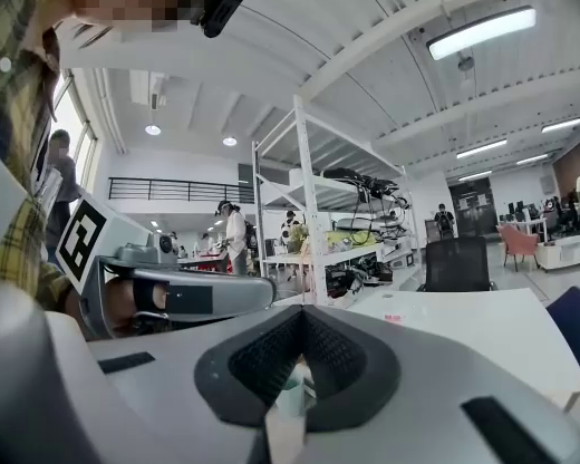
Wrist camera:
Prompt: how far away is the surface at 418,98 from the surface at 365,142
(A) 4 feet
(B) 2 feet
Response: A

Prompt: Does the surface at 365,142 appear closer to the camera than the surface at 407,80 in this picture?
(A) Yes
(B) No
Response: B

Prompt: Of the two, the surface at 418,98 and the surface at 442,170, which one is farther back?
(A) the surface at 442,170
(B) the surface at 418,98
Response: A

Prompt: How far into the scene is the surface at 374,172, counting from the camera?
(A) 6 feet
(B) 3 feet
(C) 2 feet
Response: A

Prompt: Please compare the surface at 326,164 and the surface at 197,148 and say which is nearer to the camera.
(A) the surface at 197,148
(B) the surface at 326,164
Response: B

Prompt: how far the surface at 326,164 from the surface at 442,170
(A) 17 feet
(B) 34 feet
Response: A

